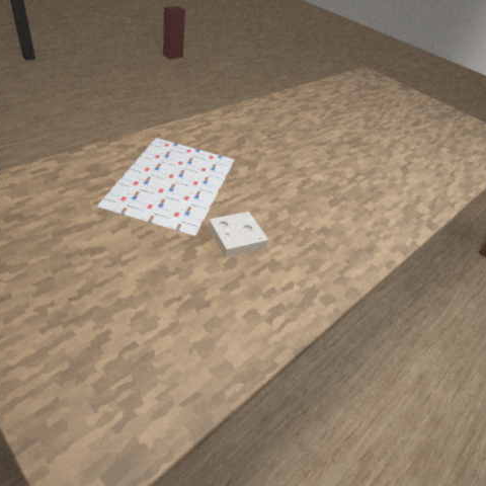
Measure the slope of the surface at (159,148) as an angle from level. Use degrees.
0°
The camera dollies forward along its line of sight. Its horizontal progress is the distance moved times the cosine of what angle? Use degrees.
44°
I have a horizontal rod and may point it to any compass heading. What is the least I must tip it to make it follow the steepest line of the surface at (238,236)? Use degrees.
1°
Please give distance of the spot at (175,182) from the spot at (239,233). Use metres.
0.221 m
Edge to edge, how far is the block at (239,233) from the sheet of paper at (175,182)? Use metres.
0.016 m
